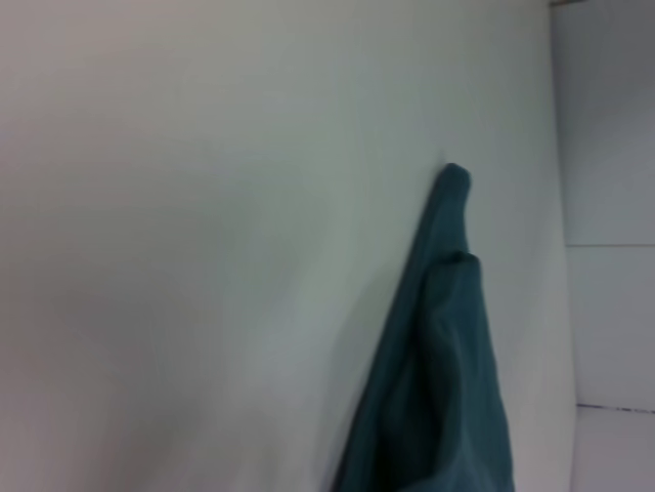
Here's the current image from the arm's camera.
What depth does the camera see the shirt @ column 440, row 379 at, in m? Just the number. 0.282
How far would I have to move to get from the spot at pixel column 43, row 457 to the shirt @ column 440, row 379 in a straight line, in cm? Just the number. 19.9
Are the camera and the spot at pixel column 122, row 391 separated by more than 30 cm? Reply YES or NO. NO
